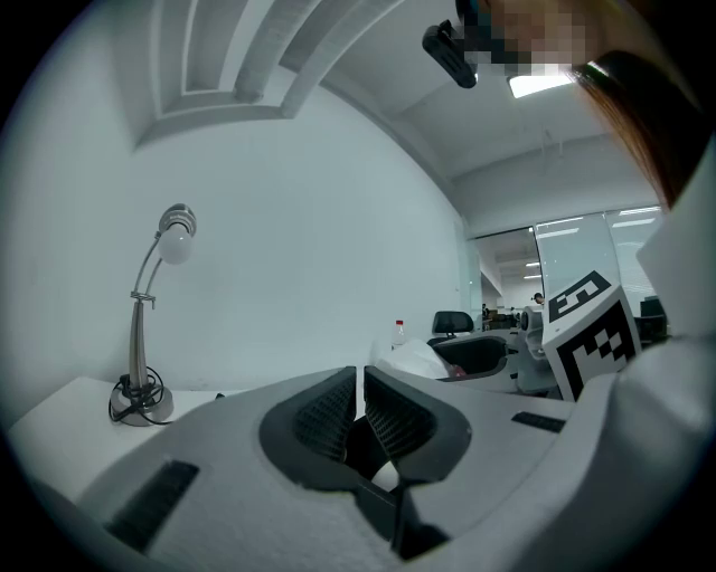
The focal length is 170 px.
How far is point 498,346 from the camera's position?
0.480 feet

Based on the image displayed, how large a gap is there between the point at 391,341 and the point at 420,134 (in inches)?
108.67

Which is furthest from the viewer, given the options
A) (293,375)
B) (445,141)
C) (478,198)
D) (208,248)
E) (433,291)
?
(478,198)

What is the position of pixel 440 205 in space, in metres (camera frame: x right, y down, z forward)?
(0.863, -0.859, 1.599)

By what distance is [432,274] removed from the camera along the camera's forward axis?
4.154 ft

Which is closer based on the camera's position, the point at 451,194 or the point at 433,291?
the point at 433,291

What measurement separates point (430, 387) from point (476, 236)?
298.6cm

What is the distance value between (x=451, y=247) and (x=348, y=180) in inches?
54.24

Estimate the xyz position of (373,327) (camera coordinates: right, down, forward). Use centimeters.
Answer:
(6.6, 20.3, 78.5)

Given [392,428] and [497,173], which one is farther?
[497,173]

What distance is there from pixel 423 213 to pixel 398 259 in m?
0.614

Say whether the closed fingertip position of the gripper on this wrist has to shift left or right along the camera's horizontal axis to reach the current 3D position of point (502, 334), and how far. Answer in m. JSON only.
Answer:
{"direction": "right", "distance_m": 0.157}

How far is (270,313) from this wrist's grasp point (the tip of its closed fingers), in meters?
0.485

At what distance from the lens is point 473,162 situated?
6.942 feet

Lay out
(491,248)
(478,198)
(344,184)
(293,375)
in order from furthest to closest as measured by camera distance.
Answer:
(491,248) → (478,198) → (344,184) → (293,375)

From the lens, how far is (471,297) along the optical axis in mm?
1918

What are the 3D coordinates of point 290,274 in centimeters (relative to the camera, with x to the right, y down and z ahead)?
(-23.5, -3.8, 55.2)

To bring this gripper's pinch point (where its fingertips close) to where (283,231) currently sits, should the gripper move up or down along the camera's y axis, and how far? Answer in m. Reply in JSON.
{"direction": "up", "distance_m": 0.241}

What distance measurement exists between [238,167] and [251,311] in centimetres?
50.3

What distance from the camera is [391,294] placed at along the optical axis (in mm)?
893

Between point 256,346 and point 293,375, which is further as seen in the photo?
point 293,375

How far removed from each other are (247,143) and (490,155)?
3.283m

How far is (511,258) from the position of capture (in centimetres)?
398.8

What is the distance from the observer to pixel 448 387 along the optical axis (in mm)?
72

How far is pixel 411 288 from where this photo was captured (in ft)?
3.393

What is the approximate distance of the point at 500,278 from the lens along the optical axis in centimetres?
468.0

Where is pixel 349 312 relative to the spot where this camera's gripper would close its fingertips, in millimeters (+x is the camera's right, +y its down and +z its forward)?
(-48, 61, 593)
